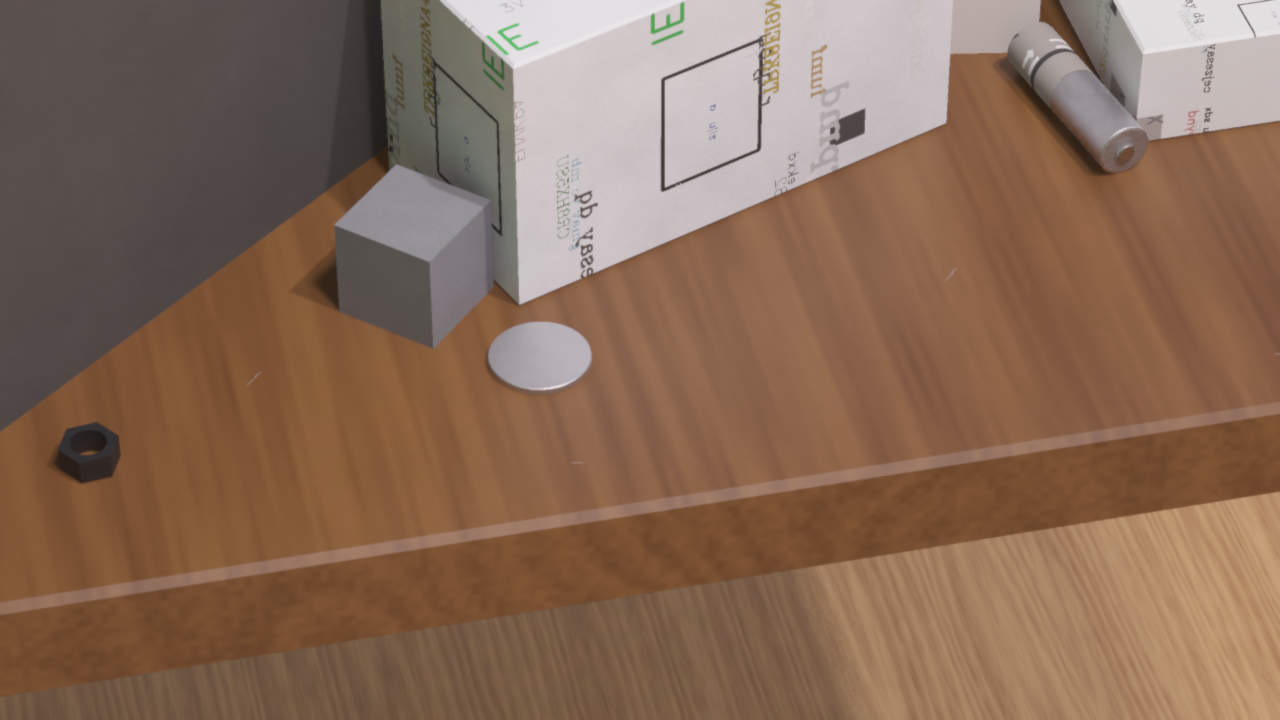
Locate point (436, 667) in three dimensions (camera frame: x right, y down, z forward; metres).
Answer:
(-0.088, 0.133, 1.862)

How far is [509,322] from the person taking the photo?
1.06 metres

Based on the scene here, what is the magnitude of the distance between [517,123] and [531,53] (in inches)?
0.72

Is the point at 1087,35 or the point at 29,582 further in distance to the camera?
the point at 1087,35

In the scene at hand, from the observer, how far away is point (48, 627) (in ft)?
3.25

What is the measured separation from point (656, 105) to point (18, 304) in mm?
162

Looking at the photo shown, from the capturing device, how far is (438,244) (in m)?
1.04

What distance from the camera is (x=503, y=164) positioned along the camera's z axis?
1.04 metres

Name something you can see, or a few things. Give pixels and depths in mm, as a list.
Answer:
- nut (86, 443): 1023 mm
- battery (1077, 97): 1107 mm

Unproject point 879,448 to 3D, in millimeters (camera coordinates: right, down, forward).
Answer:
(57, 21, 1025)

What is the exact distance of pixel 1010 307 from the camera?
1.06 meters

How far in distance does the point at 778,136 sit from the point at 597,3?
7.3 cm

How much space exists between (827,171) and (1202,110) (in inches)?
3.88

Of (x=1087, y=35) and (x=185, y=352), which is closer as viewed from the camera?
(x=185, y=352)

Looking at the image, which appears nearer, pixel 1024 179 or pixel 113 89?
pixel 113 89

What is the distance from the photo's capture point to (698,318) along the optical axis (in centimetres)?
106.1

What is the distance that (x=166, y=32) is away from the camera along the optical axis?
101.7cm

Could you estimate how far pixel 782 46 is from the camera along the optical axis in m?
1.07
